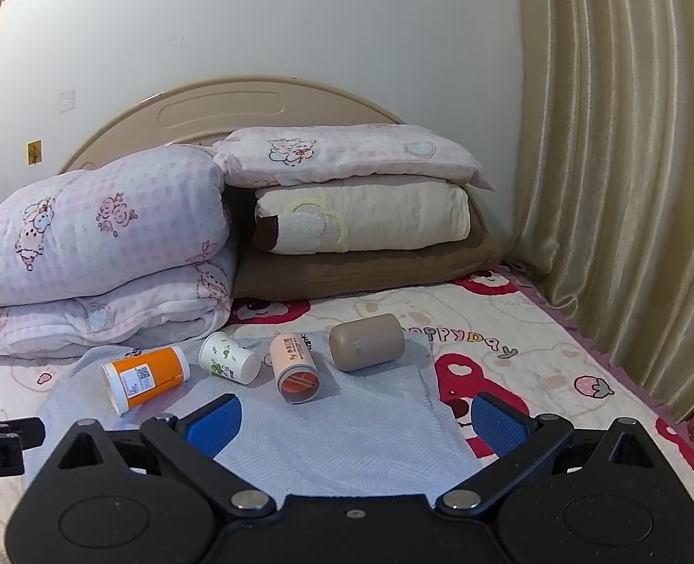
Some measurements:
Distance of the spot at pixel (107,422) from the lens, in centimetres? 42.0 cm
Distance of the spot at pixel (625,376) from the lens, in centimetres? 51.0 cm
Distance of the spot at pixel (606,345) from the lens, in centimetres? 78.0 cm
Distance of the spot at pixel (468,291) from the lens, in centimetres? 80.8 cm
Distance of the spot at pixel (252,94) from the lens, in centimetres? 95.0 cm
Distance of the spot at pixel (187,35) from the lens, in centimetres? 86.1 cm
